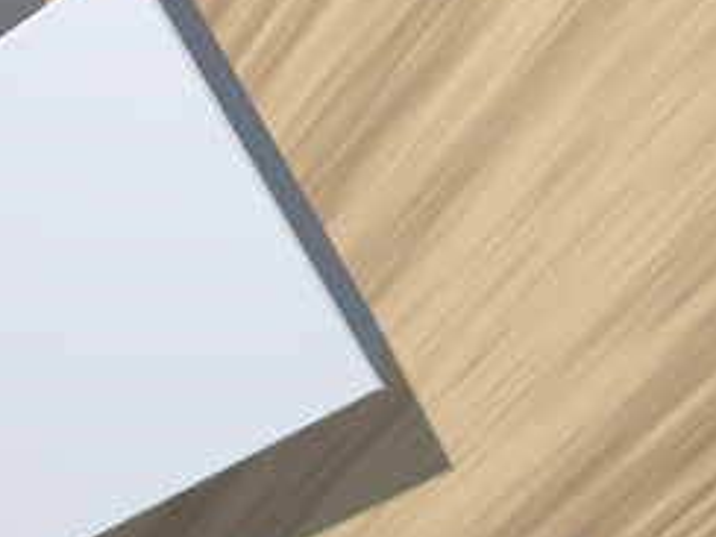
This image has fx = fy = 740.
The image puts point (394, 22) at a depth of 149 millimeters.
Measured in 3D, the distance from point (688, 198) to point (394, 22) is 68 millimeters.
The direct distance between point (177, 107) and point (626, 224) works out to 94 millimeters.
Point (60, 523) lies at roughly 121 millimeters from the camera.
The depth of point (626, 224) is 156 millimeters.
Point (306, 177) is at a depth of 154 millimeters.
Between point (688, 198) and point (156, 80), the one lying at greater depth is point (688, 198).
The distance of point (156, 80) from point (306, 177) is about 50 millimeters.
